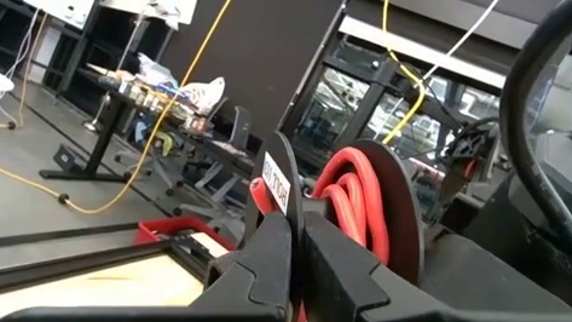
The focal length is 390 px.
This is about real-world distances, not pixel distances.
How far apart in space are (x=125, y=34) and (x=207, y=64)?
1099 millimetres

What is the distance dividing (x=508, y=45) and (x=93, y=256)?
312.1cm

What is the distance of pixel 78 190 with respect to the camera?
8.627 feet

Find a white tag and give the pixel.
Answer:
[276,187]

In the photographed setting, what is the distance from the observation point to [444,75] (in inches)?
123.42

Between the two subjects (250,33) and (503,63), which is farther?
(250,33)

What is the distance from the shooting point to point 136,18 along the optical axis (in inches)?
155.58

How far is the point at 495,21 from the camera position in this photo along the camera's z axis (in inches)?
115.48

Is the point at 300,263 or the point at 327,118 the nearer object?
the point at 300,263

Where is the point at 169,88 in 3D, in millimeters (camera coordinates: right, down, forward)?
(-739, -456, 2424)

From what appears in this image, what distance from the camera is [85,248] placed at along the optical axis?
2037 millimetres

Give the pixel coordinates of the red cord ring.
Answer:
[360, 200]

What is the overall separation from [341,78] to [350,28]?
459 mm

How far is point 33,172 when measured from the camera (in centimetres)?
252.9

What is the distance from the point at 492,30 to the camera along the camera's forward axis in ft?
9.622

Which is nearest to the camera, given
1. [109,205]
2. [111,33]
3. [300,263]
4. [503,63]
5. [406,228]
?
[300,263]

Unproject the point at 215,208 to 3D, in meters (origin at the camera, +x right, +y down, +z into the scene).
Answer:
(-0.568, 0.382, 3.096)

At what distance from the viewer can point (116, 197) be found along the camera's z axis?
2.860 meters

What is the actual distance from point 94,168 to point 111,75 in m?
0.920
